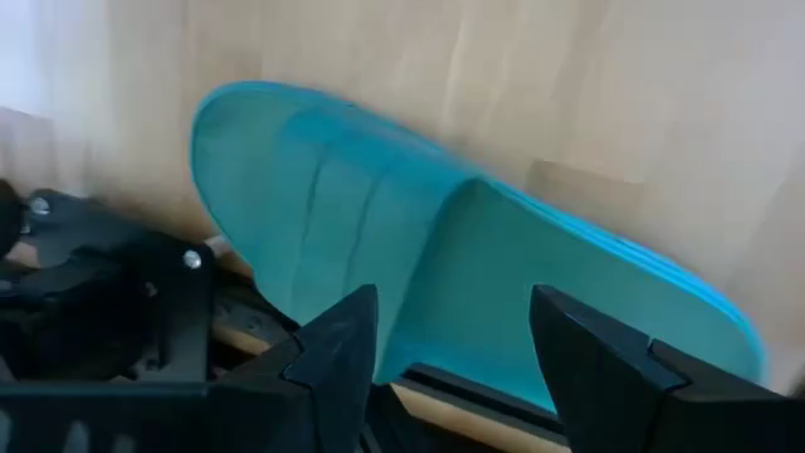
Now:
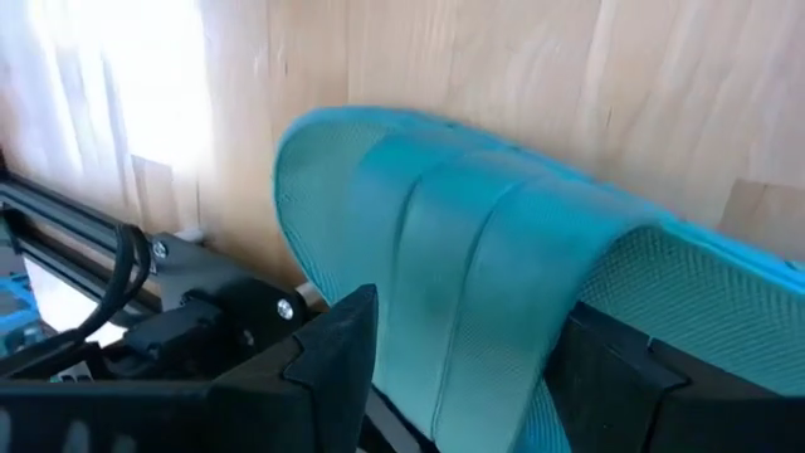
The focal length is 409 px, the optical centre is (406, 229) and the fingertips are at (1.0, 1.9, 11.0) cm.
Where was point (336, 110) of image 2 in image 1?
[253, 84]
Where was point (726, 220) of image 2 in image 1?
[528, 186]
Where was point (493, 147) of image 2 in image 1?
[383, 126]
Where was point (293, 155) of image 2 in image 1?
[211, 121]
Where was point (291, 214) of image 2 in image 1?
[205, 171]
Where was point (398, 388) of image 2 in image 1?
[303, 313]
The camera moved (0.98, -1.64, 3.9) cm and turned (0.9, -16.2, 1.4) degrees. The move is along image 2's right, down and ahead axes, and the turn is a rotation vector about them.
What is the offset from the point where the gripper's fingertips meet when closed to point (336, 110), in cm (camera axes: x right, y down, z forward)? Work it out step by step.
Match in image 1: (253, 84)
Lens distortion: small
Without the rotation = (253, 84) rotated by (-0.9, 16.2, -1.4) degrees = (372, 102)
Disparity in x = 372 - 336 = 36 px
Pixels from centre = 372 - 406 = -34 px
Depth = (focal length × move right - pixels from centre × move ahead) / disparity = (409 × 0.98 - (-34) × 3.9) / 36 = (400.82 - (-132.6)) / 36 = 533.42 / 36 = 14.8 cm
Right of the camera = (x - centre x) × depth / focal length = (336 - 406) × 14.8 / 409 = -2.5 cm
Down from the camera = (y - centre y) × depth / focal length = (110 - 229) × 14.8 / 409 = -4.3 cm
From the fingertips = (right, down, depth) - fingertips = (-2.5, -4.3, 14.8) - (1.0, 1.9, 11.0) = (-3.5, -6.2, 3.8) cm
Is that point where the fingertips would close? no
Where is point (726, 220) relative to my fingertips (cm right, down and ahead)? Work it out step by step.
Match in image 1: (528, 186)
Lens distortion: small
Without the rotation = (528, 186) rotated by (-0.9, 16.2, -1.4) degrees = (668, 182)
Disparity in x = 668 - 726 = -58 px
Pixels from centre = 668 - 406 = 262 px
Depth = (focal length × move right - pixels from centre × move ahead) / disparity = (409 × 0.98 - 262 × 3.9) / (-58) = (400.82 - 1021.8) / (-58) = -620.98 / (-58) = 10.7 cm
Right of the camera = (x - centre x) × depth / focal length = (726 - 406) × 10.7 / 409 = 8.4 cm
Down from the camera = (y - centre y) × depth / focal length = (220 - 229) × 10.7 / 409 = -0.2 cm
From the fingertips = (right, down, depth) - fingertips = (8.4, -0.2, 10.7) - (1.0, 1.9, 11.0) = (7.4, -2.1, -0.3) cm
Is that point where the fingertips would close? no
